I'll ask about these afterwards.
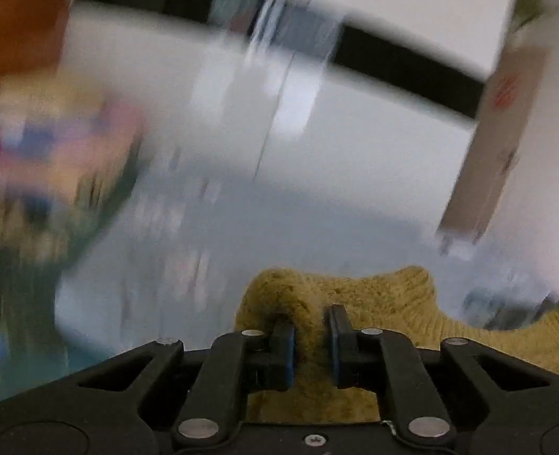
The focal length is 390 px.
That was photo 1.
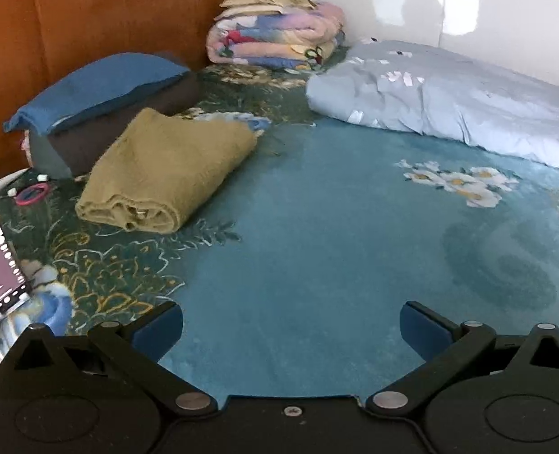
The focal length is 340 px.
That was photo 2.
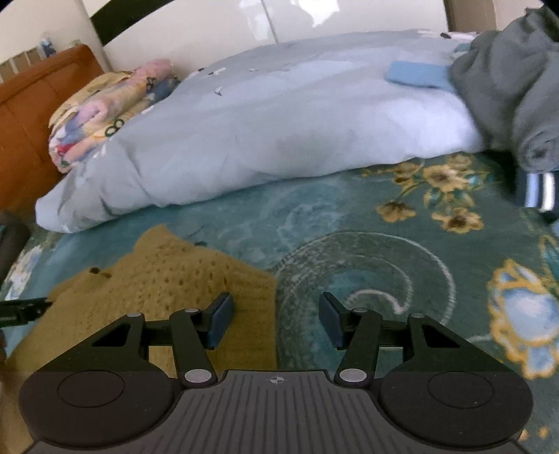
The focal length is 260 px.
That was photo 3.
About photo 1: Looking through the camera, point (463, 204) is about 331.9 centimeters away.
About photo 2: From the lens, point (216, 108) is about 77.9 centimeters away.
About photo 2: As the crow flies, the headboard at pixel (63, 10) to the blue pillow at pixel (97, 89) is 26.4 centimeters.
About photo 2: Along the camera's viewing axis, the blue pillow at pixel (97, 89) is 54.9 centimeters out.
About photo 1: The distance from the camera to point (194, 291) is 60.1 centimeters.
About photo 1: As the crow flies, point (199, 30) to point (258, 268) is 127.3 centimeters.
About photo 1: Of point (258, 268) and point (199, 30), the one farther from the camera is point (199, 30).
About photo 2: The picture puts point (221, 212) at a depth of 44.7 centimeters.
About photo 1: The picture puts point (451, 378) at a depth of 8.0 centimeters.
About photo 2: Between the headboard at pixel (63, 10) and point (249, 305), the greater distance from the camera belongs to the headboard at pixel (63, 10).
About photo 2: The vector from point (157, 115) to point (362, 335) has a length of 50.9 centimeters.
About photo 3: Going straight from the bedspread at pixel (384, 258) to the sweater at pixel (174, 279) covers 14.3 centimeters.
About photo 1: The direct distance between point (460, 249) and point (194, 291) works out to 117.8 centimeters.
